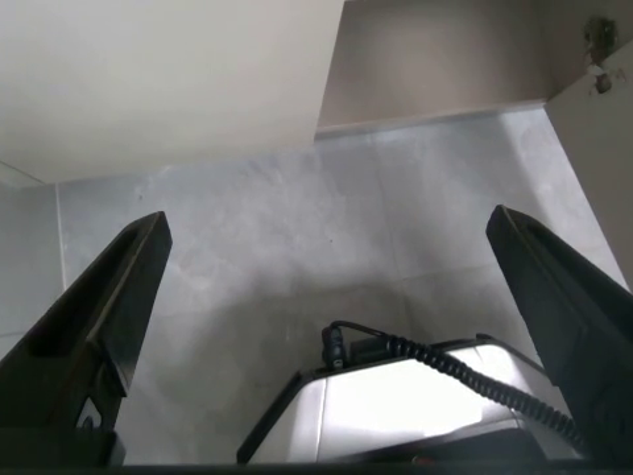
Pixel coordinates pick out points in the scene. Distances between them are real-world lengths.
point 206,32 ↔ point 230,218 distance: 16 inches.
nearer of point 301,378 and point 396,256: Point 301,378.
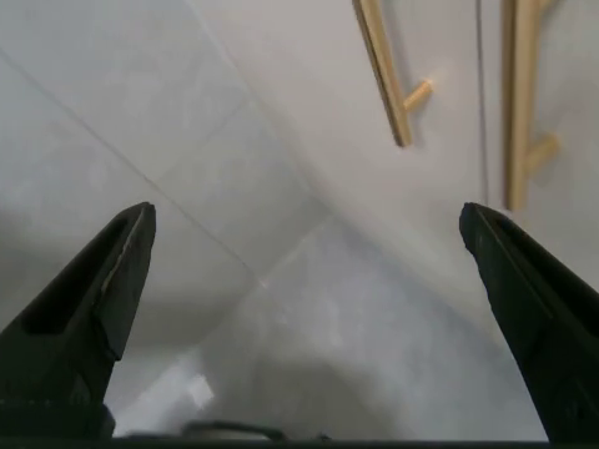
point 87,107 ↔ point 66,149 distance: 3 inches.
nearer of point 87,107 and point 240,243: Point 87,107.
